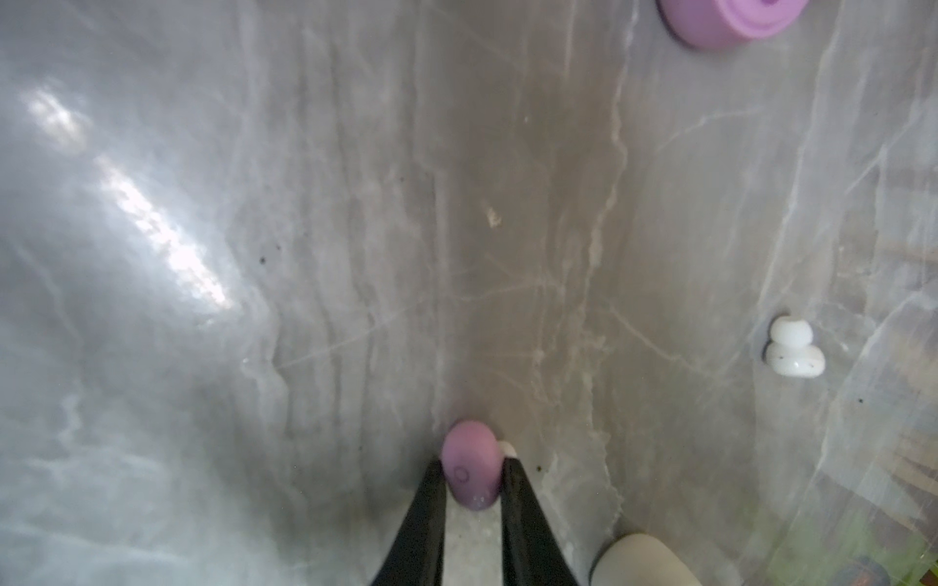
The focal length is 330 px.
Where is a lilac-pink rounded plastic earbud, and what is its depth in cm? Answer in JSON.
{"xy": [467, 449], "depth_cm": 8.6}
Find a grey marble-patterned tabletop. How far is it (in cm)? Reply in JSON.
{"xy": [356, 253], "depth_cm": 7.3}
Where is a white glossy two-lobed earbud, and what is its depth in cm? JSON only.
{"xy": [793, 347], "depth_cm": 12.9}
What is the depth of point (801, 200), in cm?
12.3
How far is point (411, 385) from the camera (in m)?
0.086
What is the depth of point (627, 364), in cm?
11.3
